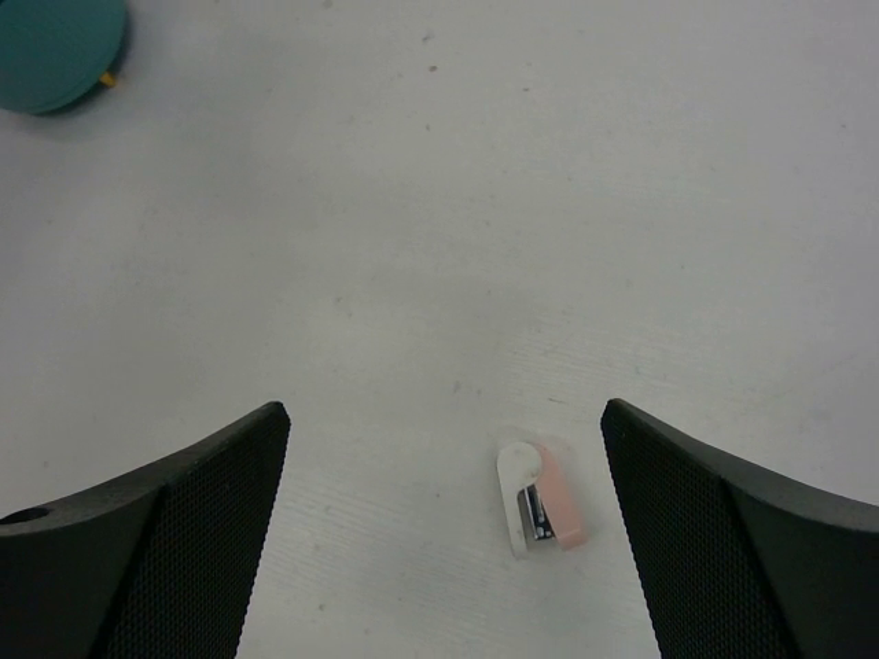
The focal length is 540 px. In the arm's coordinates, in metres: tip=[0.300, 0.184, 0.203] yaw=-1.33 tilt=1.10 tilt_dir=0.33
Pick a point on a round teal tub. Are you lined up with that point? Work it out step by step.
Round teal tub: at (59, 44)
Going straight down, the gripper lands at: (507, 431)
Error right in the picture ~ -0.300 m
Error up in the picture ~ 0.268 m
Picture right, in the arm's axes = (cos(yaw), sin(yaw)) = (cos(-1.33), sin(-1.33)) = (0.238, -0.971)
Picture up, in the arm's axes = (-sin(yaw), cos(yaw)) = (0.971, 0.238)
Move = error right * picture right + error up * picture up = -0.300 * (0.238, -0.971) + 0.268 * (0.971, 0.238) = (0.189, 0.355) m
Goal = tip + move = (0.300, 0.184) + (0.189, 0.355) = (0.489, 0.539) m
Distance to move = sqrt(0.189**2 + 0.355**2) = 0.402 m
Lined up (within 0.02 m)? 0.402 >= 0.02, so no
